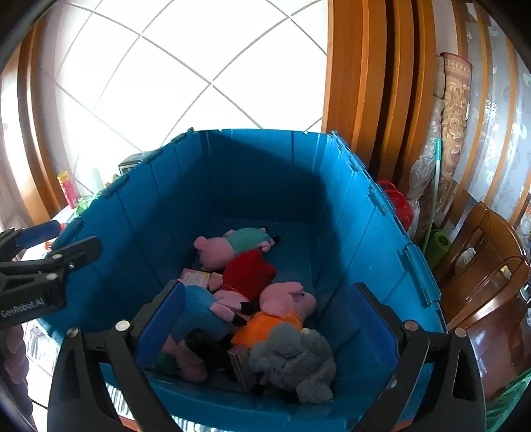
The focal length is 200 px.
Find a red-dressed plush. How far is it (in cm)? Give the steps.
Pixel: (248, 273)
Opposite edges: (230, 261), (257, 299)
Span in the image = √((257 - 230)² + (299 - 261)²) = 47 px
Actual span ≈ 9.9 cm
Distance from the camera = focal length × actual span / span in the image = 200 × 9.9 / 47 = 42.1 cm
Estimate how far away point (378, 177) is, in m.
0.781
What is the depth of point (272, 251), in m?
0.562
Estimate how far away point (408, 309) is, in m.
0.131
